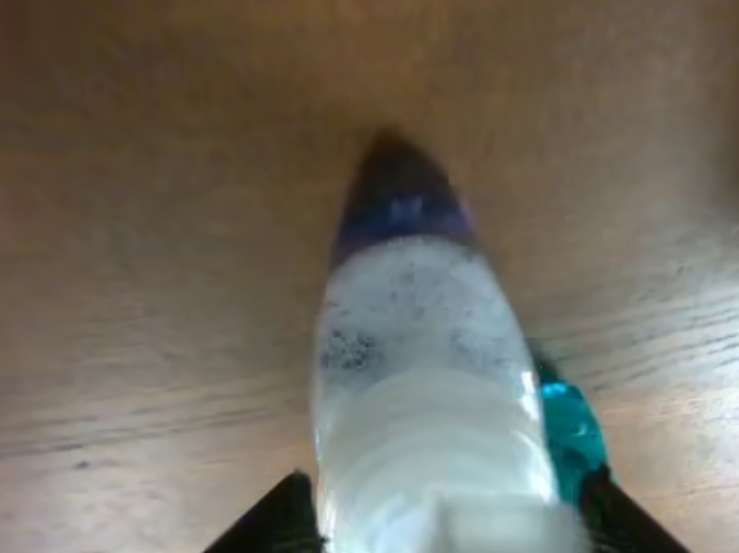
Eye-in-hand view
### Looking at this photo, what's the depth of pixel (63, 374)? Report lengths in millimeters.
About 239 mm.

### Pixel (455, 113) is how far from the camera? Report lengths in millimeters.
About 199 mm.

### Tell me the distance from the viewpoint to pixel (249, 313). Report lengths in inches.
About 9.0 in.

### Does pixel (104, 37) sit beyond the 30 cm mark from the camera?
No.

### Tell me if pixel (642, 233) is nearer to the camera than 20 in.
Yes.

